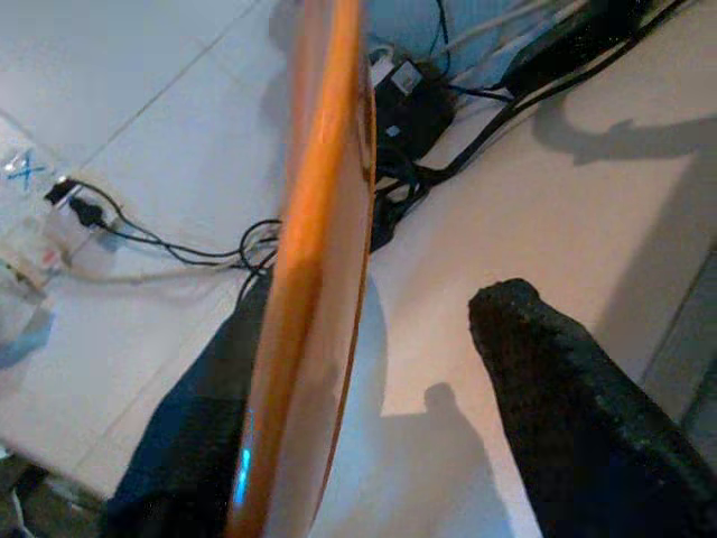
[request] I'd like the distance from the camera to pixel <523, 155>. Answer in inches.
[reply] About 15.2 in
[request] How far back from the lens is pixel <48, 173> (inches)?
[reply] About 24.4 in
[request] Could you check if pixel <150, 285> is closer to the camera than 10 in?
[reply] No
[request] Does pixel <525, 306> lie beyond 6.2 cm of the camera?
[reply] Yes
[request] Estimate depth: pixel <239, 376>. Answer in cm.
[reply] About 6.5 cm
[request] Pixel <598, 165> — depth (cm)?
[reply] About 29.6 cm
